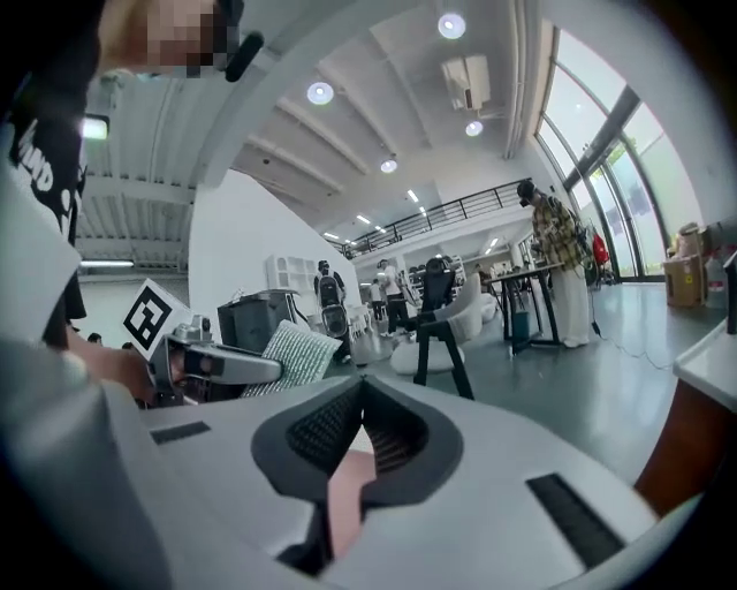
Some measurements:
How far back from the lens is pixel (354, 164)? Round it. 515 centimeters
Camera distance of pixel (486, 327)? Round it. 235 centimeters
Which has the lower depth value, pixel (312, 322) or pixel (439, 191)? Pixel (312, 322)
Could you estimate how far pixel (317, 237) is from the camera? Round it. 399 centimeters
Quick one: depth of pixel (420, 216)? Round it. 582 centimeters
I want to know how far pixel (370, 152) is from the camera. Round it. 495 centimeters
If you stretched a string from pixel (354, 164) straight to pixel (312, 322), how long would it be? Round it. 541 centimeters
